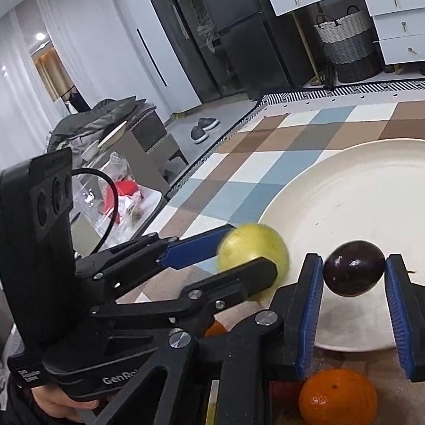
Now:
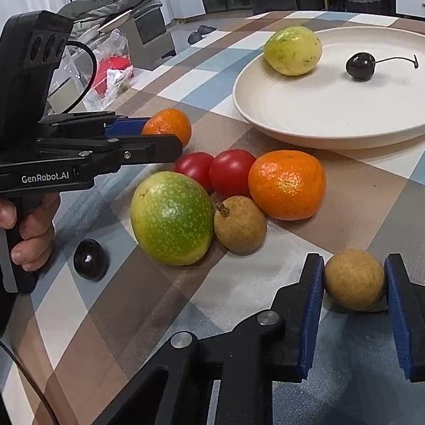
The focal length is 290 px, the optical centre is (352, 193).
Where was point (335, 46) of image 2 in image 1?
[341, 175]
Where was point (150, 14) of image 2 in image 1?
[146, 119]
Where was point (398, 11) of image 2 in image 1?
[388, 61]
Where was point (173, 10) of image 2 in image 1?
[169, 105]
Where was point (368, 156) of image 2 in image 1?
hidden
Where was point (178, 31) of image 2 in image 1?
[179, 127]
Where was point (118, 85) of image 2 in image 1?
[130, 213]
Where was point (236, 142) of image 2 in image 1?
hidden
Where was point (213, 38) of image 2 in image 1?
[212, 164]
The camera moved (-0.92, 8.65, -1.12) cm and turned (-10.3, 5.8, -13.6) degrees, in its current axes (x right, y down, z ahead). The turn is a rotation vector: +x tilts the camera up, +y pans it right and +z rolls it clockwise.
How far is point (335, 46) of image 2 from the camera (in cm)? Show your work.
In image 1: (341, 175)
Lens distortion: too large to triangulate
Depth ≈ 28.6 cm
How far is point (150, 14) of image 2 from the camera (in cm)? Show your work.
In image 1: (146, 119)
Lens distortion: too large to triangulate
Depth ≈ 116.0 cm
